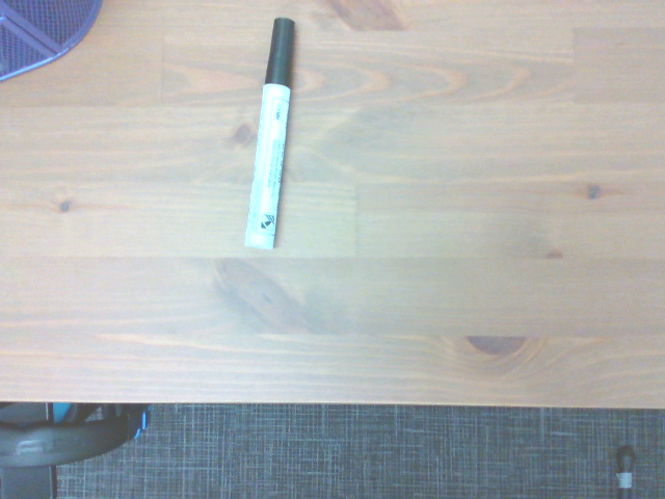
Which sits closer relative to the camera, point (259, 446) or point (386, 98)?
point (386, 98)

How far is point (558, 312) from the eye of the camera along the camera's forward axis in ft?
1.222

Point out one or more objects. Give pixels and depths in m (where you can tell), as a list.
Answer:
- marker [269,134]: 0.362 m
- wooden desk [436,228]: 0.375 m
- purple mesh holder [36,32]

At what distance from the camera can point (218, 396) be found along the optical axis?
376 mm

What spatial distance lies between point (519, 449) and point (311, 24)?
1.000 metres

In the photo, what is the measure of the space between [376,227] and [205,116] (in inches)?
4.80

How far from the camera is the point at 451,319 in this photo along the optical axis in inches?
14.70

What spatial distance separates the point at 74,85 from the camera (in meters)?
0.380

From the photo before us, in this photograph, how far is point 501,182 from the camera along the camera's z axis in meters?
0.375

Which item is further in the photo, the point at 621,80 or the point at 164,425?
the point at 164,425

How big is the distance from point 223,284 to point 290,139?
95 millimetres

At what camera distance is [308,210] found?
0.376 m

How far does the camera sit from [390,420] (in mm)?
1176

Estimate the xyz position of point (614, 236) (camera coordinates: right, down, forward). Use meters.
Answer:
(0.166, -0.009, 0.373)

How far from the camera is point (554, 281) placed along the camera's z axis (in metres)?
0.373

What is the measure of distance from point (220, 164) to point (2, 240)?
0.138 metres

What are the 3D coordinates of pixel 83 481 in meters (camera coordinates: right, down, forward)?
(-0.469, 0.435, 1.197)
